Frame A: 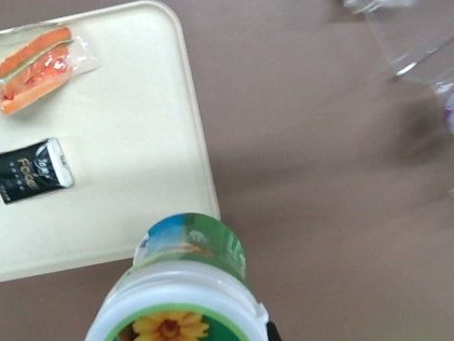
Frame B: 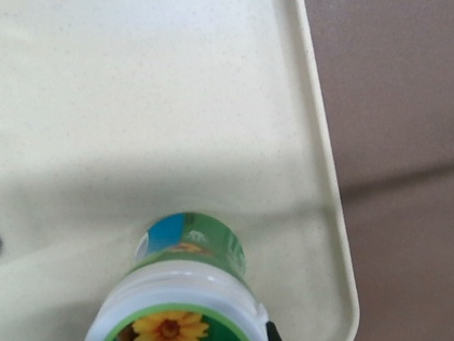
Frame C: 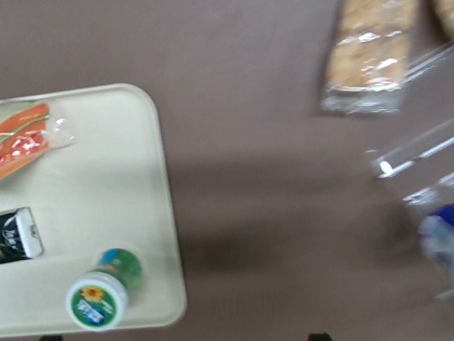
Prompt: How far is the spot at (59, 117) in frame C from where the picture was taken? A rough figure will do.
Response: About 17 inches.

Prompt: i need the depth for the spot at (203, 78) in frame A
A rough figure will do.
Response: About 18 inches.

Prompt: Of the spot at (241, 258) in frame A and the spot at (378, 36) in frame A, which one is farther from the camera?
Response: The spot at (378, 36) in frame A.

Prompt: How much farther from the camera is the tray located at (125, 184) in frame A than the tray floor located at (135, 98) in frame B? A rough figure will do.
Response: 11 inches.

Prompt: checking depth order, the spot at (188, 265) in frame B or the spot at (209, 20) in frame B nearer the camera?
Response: The spot at (188, 265) in frame B.

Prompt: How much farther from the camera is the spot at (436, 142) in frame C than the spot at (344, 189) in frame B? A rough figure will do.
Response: 9 inches.

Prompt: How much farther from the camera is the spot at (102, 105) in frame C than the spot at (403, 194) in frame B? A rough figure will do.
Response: 9 inches.

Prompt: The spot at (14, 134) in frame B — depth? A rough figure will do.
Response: About 7 inches.

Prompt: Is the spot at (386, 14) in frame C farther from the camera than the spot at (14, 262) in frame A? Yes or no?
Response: No.

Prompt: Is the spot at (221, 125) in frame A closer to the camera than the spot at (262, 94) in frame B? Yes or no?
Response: No.

